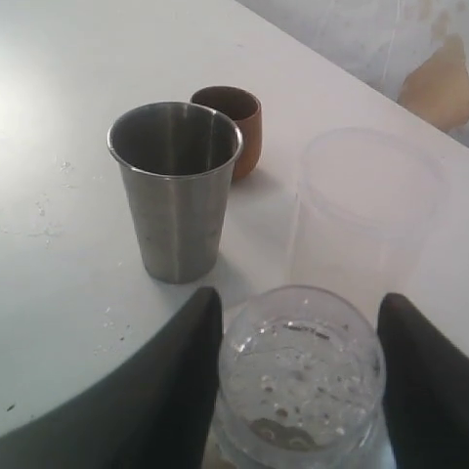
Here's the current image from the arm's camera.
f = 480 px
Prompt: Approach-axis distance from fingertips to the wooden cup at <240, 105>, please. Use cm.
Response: Around 36.4 cm to go.

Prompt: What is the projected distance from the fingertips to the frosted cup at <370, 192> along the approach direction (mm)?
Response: It's 342 mm.

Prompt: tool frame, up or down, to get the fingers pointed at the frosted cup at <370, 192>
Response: It's down in the gripper's frame.

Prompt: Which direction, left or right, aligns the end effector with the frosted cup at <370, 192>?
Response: Right!

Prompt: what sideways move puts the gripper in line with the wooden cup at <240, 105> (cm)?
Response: My estimate is 4.9 cm left.

